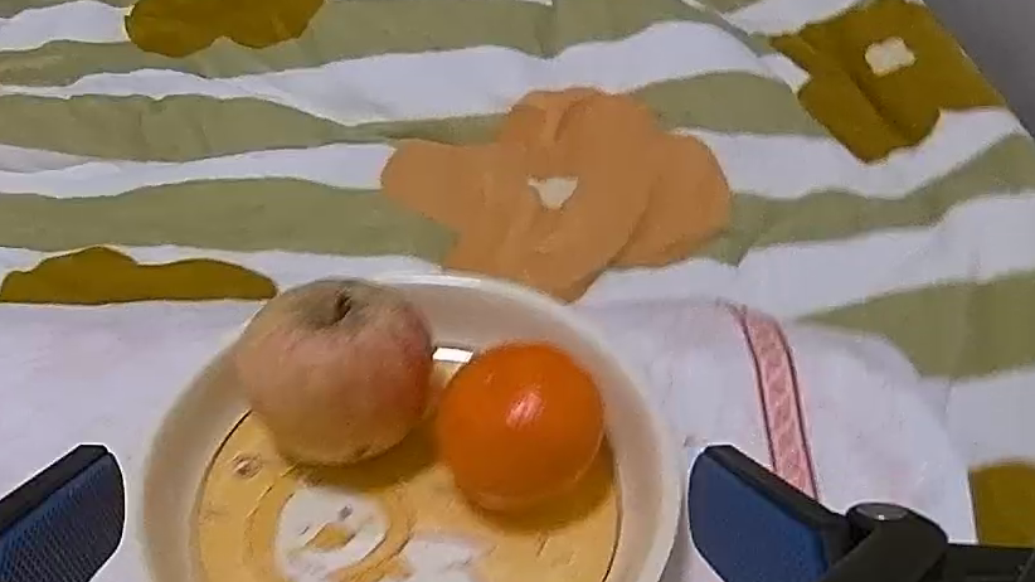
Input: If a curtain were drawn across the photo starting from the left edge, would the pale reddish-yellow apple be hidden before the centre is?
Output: yes
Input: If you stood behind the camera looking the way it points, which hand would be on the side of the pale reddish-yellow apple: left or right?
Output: left
